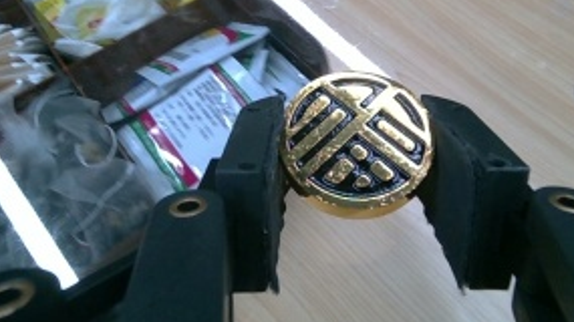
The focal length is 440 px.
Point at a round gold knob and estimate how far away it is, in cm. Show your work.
Position in the image: (357, 137)
Endpoints: (356, 73), (356, 216)
Apparent size = 216 - 73 = 143 px
Actual size ~ 3.0 cm
Distance = focal length * actual size / apparent size = 440 * 3.0 / 143 = 9.2 cm
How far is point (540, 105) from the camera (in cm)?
31.8
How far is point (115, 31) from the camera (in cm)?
29.4
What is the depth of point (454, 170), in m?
0.080
